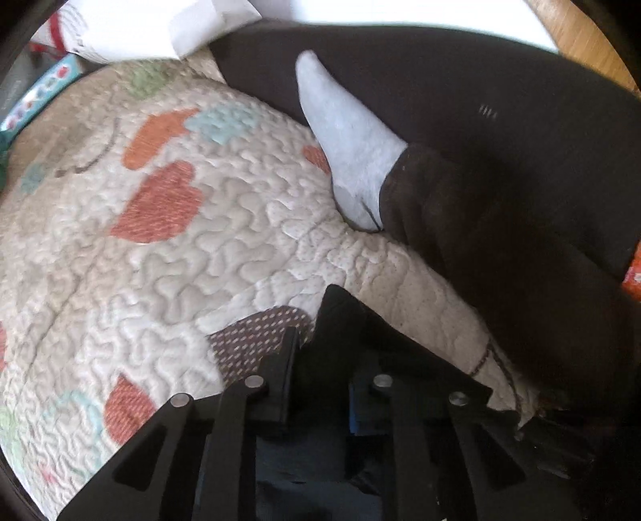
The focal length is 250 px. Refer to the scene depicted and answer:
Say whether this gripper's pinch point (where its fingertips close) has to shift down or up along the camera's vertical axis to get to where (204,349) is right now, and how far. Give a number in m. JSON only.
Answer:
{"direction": "down", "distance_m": 0.020}

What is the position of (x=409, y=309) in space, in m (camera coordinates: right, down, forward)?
(0.069, 0.030, 0.177)

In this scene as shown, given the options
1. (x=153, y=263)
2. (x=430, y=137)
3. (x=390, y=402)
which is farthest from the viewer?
(x=430, y=137)

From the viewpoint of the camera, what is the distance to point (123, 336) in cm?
14.0

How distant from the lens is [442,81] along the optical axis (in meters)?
0.15

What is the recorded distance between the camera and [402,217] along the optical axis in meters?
0.19

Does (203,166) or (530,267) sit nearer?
(530,267)

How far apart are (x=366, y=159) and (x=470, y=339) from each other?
181mm

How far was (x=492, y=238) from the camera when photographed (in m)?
0.15

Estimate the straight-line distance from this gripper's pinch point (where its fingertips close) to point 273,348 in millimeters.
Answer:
43

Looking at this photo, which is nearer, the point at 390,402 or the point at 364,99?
the point at 390,402

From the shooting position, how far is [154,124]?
0.696 ft

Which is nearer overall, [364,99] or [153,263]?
[153,263]

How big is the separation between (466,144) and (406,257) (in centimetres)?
11.8

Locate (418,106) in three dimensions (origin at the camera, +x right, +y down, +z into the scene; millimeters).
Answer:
(91, -150, 176)

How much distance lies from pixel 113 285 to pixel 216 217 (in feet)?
0.35

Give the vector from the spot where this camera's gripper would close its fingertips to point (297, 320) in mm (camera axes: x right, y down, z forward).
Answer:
(-14, 0, 35)

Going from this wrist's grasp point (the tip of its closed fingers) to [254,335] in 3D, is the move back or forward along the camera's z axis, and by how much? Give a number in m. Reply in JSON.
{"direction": "forward", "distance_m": 0.028}

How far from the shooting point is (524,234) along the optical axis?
133 mm

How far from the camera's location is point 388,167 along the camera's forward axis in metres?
0.19

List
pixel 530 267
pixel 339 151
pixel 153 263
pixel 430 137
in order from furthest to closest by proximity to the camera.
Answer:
1. pixel 339 151
2. pixel 430 137
3. pixel 153 263
4. pixel 530 267

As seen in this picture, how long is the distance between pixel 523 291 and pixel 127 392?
308 millimetres

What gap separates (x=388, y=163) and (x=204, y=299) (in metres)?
0.18

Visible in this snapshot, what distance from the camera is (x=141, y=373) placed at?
13.4 centimetres

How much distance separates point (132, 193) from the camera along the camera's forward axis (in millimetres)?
178

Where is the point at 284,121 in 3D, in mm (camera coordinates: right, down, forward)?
(-41, -181, 261)

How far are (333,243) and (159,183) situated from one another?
17.1cm
